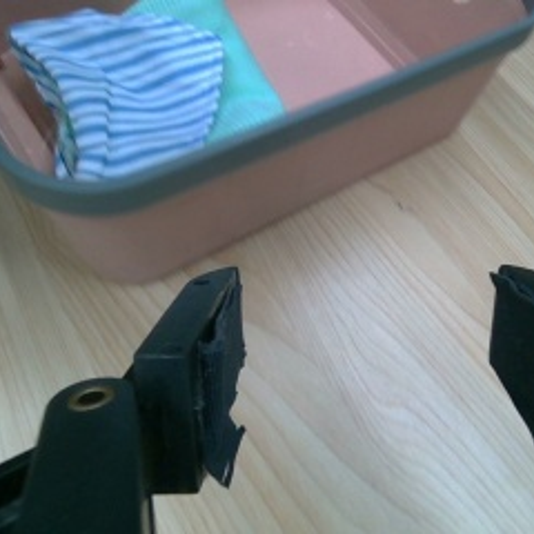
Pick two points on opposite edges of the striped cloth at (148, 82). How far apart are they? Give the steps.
Actual span ≈ 8.8 cm
Opposite edges: (49, 104), (221, 67)
Span in pixels = √((221 − 49)² + (104 − 67)²) = 176 px
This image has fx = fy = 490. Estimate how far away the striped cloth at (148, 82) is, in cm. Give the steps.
Depth = focal length × actual span / span in pixels = 490 × 8.8 / 176 = 24.5 cm
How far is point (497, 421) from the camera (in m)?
0.23
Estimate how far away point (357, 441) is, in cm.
21.8
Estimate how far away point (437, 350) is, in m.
0.24
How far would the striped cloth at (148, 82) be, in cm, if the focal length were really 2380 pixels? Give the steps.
Depth = focal length × actual span / span in pixels = 2380 × 8.8 / 176 = 119.0 cm
